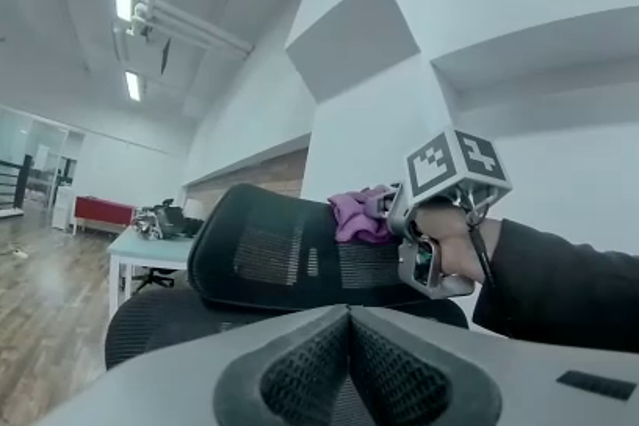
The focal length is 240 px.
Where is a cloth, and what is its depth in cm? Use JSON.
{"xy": [354, 224], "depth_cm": 34.5}
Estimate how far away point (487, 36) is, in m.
0.410
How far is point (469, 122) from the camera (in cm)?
58.4
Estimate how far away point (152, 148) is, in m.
3.782
